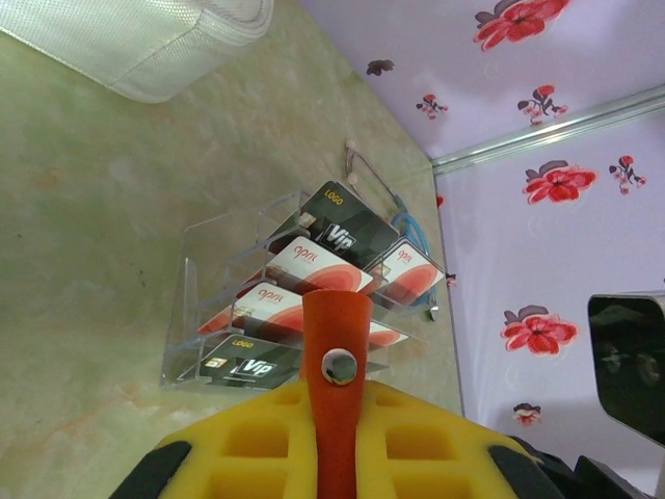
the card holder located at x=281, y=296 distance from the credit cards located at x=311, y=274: 1.0 inches
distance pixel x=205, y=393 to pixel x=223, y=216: 5.0 inches
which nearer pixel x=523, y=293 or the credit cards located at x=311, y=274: The credit cards located at x=311, y=274
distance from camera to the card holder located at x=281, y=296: 9.3 inches
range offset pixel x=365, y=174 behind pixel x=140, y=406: 12.6 inches
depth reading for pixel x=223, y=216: 12.1 inches
